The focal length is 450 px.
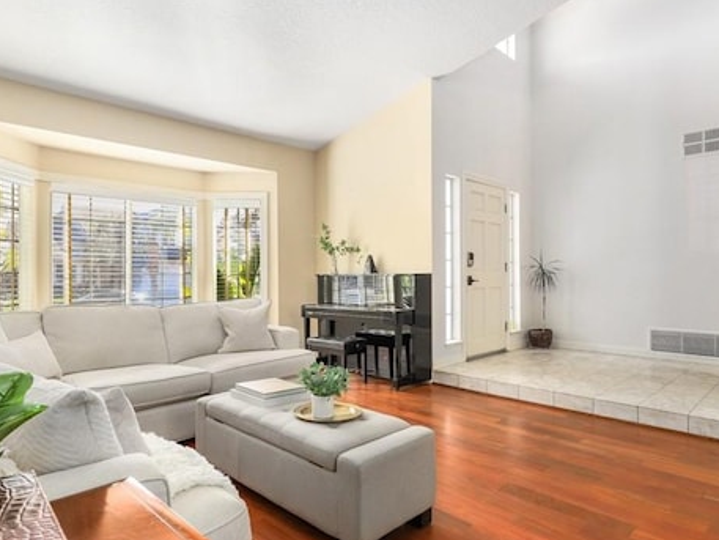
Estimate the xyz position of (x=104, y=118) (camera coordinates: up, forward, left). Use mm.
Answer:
(1383, 4101, 2339)

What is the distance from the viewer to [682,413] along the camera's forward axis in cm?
320

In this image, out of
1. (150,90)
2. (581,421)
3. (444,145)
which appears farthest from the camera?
(444,145)

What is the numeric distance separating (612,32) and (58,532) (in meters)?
6.81

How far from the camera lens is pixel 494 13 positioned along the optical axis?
3.68m

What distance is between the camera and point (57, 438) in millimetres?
1174

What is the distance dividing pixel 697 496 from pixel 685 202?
3.79 meters

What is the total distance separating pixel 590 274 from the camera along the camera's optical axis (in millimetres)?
5694

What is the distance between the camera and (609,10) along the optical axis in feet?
18.2

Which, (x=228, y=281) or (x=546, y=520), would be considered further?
(x=228, y=281)

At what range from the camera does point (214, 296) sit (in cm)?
555

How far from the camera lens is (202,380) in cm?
305

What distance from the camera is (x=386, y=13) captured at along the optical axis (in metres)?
3.51

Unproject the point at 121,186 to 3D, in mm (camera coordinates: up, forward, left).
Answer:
(915, 4923, 2615)

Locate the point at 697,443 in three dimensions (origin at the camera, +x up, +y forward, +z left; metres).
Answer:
(-1.12, 2.99, -2.19)

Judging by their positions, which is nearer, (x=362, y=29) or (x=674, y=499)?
(x=674, y=499)

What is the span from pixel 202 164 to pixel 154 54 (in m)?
1.65

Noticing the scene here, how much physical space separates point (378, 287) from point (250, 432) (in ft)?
9.30

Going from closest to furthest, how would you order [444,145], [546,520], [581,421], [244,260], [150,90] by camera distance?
[546,520] < [581,421] < [150,90] < [444,145] < [244,260]

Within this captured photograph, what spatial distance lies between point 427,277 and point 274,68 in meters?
2.42

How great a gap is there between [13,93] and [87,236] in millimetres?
1558

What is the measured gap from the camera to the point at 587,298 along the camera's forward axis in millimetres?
5705

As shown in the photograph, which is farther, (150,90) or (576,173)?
(576,173)
